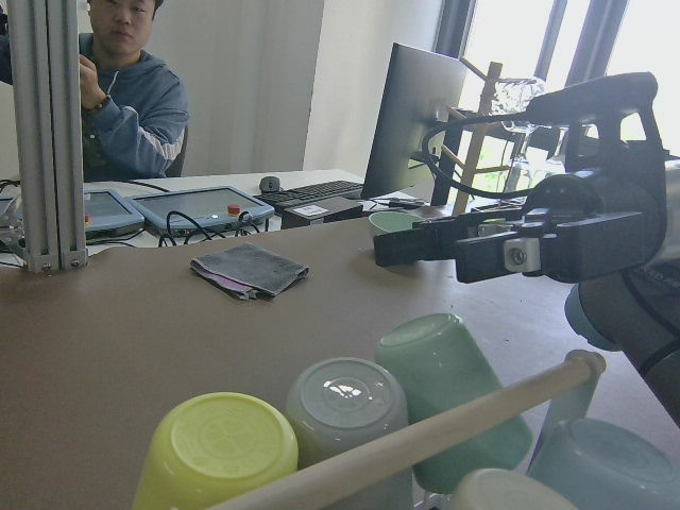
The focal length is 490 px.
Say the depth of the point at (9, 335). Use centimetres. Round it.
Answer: About 49 cm from the camera.
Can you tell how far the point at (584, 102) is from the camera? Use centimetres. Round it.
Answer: Around 30 cm.
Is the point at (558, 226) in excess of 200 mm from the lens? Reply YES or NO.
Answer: YES
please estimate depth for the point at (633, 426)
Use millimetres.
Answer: That's 512 mm.
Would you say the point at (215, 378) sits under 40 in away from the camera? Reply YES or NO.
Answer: YES
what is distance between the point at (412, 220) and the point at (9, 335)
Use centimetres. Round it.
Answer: Approximately 64 cm.
